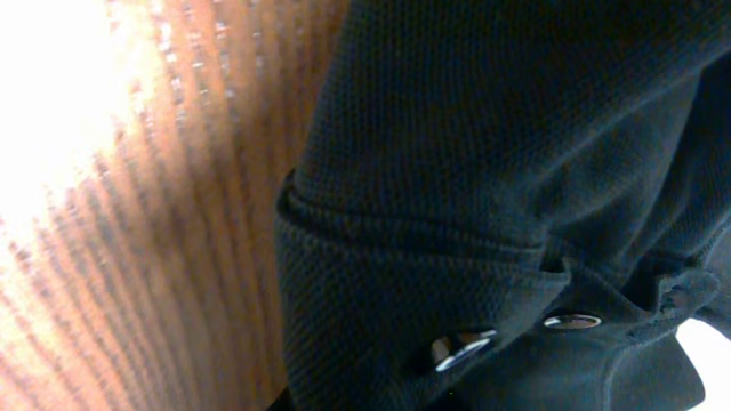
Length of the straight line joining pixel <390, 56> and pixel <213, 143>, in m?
0.034 metres
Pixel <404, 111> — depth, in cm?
6.2 centimetres
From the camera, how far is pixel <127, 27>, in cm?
5.1 centimetres
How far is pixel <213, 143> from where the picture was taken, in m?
0.064 metres
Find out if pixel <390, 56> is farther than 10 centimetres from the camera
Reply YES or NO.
NO
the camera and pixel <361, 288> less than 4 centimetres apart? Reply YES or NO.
NO
